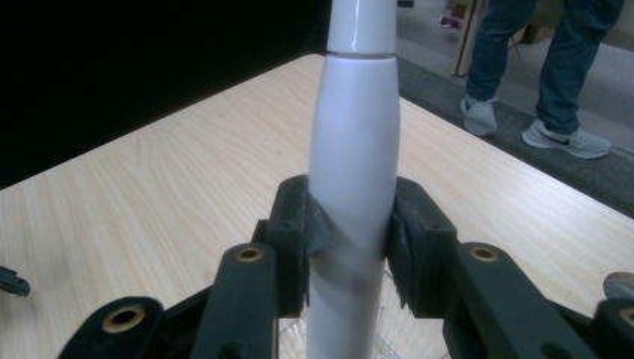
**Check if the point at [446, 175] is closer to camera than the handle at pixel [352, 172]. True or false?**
False.

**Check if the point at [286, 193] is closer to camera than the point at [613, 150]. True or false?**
True.

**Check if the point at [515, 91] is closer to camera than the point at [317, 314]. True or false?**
False.

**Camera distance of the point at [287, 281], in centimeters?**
Its depth is about 7.3 centimetres.

